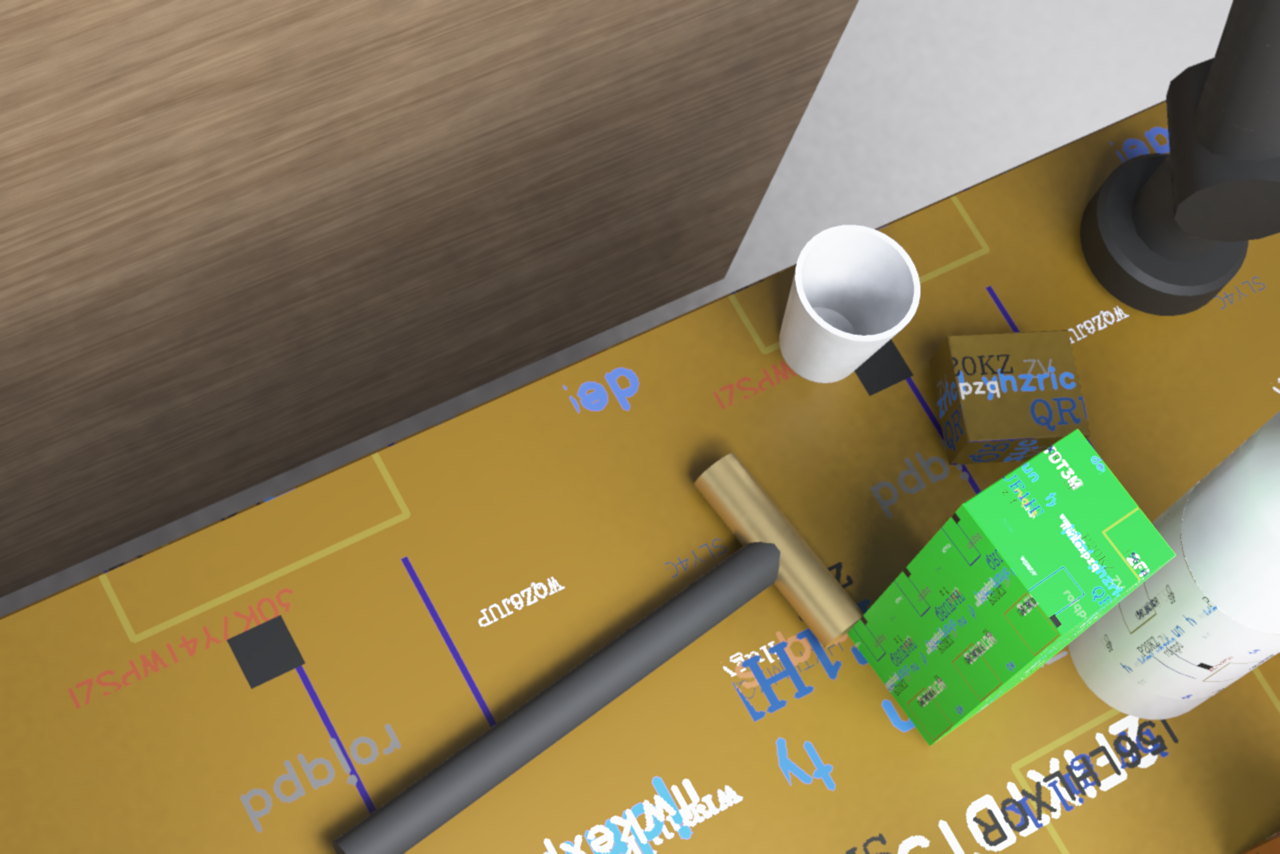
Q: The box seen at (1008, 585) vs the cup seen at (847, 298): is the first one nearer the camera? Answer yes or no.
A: Yes
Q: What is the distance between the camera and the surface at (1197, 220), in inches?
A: The depth is 47.0 inches.
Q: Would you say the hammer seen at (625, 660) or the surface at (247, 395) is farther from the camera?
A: The surface at (247, 395) is farther.
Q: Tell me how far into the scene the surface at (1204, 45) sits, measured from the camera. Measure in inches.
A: Roughly 94.9 inches from the viewpoint.
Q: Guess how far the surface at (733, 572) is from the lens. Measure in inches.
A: 45.4 inches.
